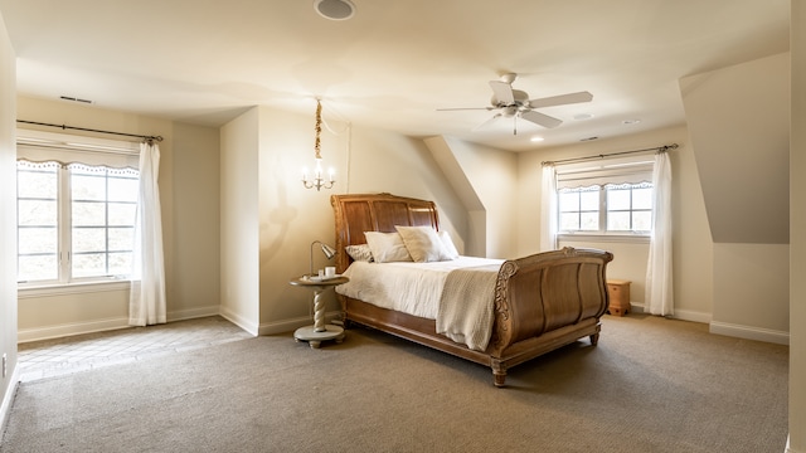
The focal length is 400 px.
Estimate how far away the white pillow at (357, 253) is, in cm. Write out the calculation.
Endpoints: (346, 252), (371, 253)
True size ≈ 30.2 cm
Size in pixels = √((371 − 346)² + (253 − 252)²) = 25 px
Distance = focal length × true size / size in pixels = 400 × 30.2 / 25 = 483.2 cm
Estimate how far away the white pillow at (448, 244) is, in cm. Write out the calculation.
Endpoints: (441, 230), (456, 258)
True size ≈ 41.5 cm
Size in pixels = √((456 − 441)² + (258 − 230)²) = 32 px
Distance = focal length × true size / size in pixels = 400 × 41.5 / 32 = 518.8 cm
